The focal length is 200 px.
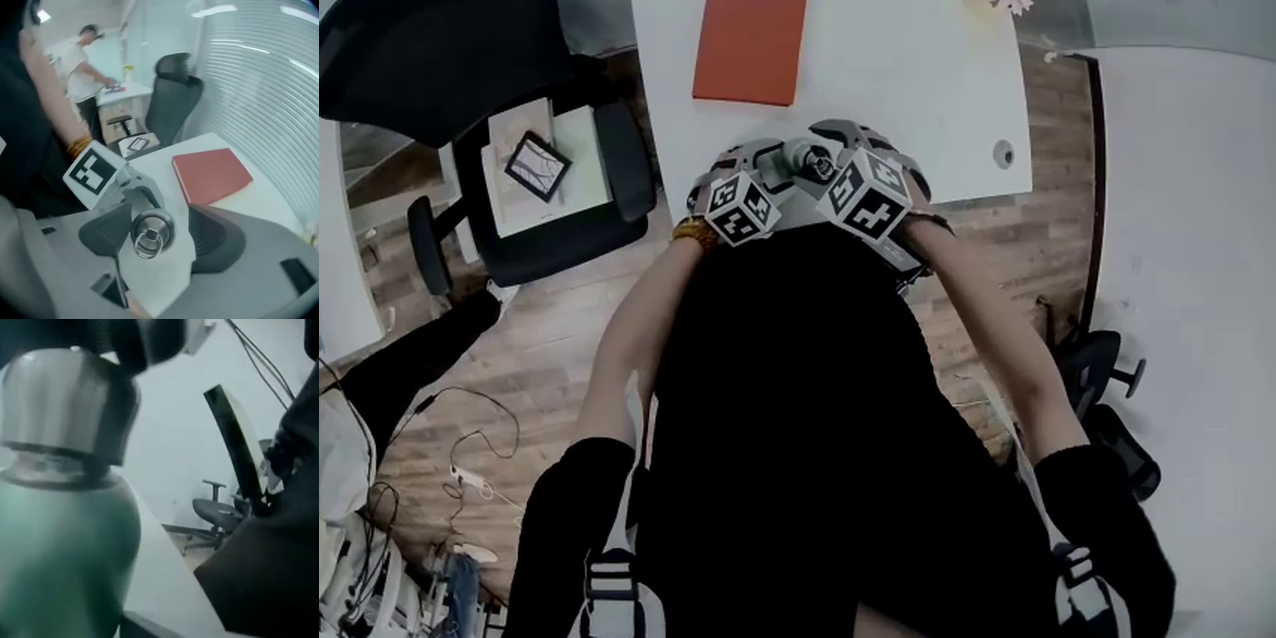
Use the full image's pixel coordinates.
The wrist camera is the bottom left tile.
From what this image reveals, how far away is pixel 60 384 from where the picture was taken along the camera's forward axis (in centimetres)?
5.0

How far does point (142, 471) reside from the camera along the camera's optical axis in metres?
2.081

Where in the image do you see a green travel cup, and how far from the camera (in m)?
(60, 558), 0.053 m

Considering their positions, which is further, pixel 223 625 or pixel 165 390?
pixel 165 390

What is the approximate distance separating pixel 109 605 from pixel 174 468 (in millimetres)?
2139

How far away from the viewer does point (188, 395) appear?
2.062m

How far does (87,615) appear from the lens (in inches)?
2.47

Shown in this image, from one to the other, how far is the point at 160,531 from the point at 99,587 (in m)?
0.244

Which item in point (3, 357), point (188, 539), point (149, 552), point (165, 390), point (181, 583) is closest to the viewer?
point (3, 357)

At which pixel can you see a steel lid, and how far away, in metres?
(66, 405), 0.051 metres

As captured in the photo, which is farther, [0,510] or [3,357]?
[3,357]

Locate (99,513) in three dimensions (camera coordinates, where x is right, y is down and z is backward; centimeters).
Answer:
(-1.8, 1.1, -6.2)

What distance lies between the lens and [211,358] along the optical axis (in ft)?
6.735

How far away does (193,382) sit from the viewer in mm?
2049

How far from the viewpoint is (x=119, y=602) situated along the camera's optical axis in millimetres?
82

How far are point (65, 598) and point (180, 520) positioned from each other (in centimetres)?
237.8

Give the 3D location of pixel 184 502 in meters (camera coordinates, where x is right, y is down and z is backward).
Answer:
(0.269, 0.246, -2.339)

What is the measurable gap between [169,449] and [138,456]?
31.6cm

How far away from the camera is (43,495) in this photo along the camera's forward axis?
0.053 m
